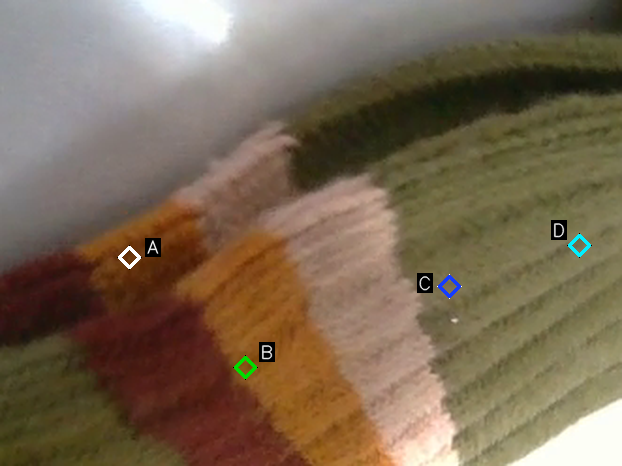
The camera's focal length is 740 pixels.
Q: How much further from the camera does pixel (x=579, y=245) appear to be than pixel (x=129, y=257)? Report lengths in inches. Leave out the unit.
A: 0.9
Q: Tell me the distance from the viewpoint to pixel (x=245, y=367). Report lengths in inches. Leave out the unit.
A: 2.8
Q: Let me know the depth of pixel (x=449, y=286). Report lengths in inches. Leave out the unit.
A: 3.2
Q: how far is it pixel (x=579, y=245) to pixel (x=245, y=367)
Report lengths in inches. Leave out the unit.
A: 1.7
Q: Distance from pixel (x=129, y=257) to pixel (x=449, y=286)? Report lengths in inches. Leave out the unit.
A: 1.4
